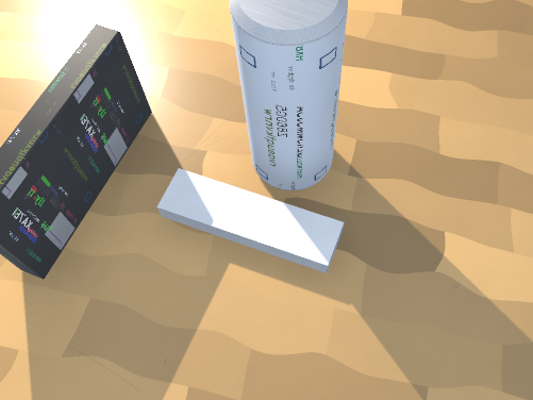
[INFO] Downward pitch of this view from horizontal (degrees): 61°
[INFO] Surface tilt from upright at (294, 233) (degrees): 90°
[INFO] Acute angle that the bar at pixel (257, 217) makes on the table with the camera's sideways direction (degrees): 22°
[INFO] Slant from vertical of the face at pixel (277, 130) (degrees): 0°
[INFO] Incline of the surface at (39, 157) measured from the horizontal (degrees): 90°
